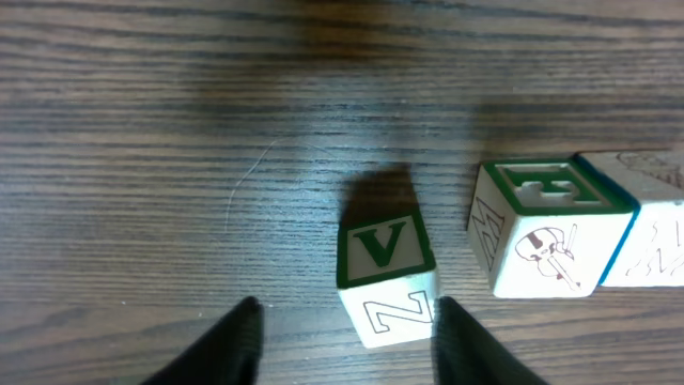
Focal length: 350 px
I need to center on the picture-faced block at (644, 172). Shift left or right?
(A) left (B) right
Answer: B
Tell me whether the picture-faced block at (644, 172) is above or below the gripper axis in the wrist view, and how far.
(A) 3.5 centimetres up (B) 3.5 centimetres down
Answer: A
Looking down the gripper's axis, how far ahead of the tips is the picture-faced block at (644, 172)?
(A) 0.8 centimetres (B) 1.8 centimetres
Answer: B
